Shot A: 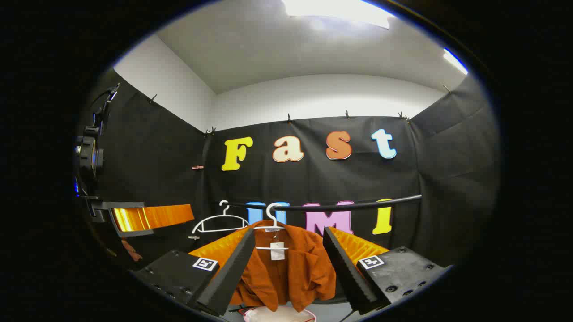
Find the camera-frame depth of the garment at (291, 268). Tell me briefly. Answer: About 36.0 centimeters.
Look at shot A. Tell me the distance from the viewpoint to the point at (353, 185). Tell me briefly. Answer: 87.0 centimeters from the camera.
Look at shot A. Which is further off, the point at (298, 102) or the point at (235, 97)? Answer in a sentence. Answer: That would be the point at (235, 97).
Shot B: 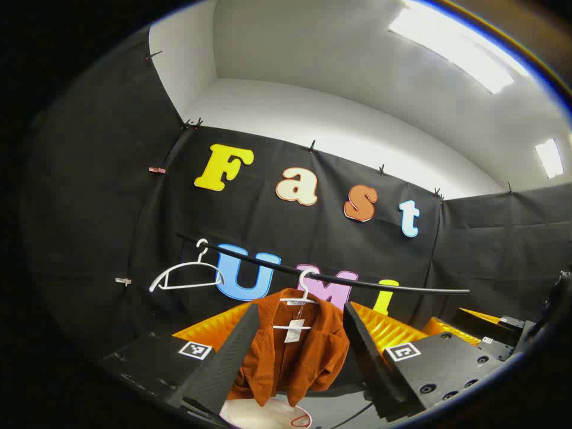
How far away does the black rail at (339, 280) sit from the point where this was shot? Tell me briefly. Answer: 42.0 centimeters.
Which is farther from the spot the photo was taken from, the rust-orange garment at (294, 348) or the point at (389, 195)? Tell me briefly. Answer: The point at (389, 195), I'd say.
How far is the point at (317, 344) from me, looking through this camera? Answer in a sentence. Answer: The depth is 40.1 centimeters.
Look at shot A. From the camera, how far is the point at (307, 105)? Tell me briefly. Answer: 156.9 centimeters from the camera.
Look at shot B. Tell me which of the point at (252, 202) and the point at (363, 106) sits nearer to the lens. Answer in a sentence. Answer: It's the point at (252, 202).
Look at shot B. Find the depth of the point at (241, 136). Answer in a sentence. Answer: It's 112.6 centimeters away.
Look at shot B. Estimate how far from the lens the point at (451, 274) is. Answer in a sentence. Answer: It's roughly 76.5 centimeters from the lens.
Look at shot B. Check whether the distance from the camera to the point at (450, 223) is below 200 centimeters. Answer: yes
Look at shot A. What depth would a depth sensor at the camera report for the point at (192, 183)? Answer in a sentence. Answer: That's 95.4 centimeters.
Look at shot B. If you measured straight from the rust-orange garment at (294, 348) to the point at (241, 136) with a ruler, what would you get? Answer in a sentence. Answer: It's about 127.1 centimeters.
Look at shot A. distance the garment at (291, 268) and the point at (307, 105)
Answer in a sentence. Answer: They're about 172.7 centimeters apart.
